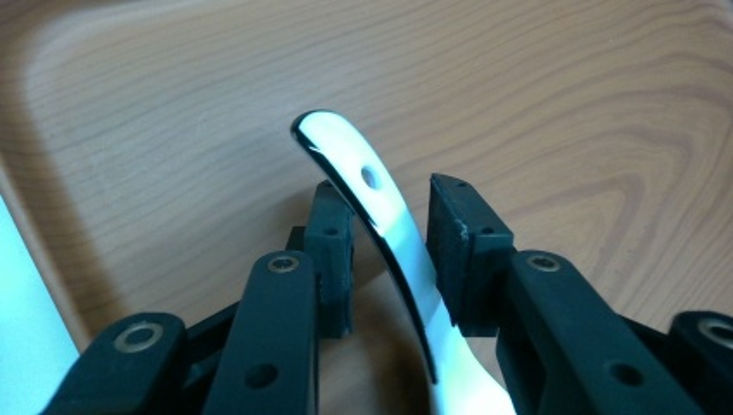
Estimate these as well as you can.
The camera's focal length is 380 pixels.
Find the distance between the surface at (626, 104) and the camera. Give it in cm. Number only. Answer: 17.8
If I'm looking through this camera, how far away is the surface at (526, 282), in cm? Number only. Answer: 6.7
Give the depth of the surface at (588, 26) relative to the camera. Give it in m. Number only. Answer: 0.181
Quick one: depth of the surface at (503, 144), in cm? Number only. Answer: 14.4
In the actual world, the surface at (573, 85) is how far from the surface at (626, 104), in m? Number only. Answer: 0.035
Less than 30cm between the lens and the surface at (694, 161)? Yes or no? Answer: yes
